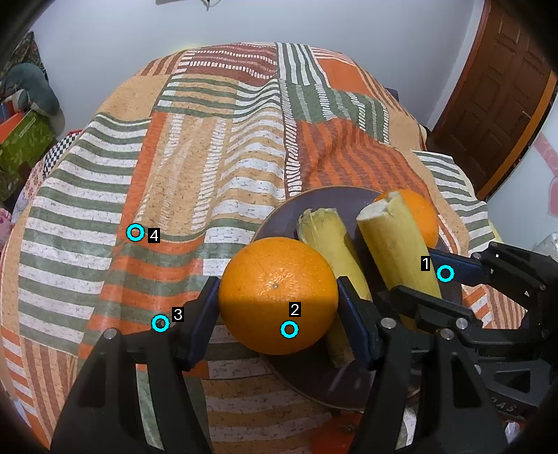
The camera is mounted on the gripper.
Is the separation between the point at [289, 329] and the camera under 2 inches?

no

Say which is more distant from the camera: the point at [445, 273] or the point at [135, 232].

point at [135, 232]

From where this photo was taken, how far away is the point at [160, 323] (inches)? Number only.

2.8

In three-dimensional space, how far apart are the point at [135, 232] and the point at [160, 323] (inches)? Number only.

4.3

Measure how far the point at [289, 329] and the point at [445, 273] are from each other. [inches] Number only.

4.4

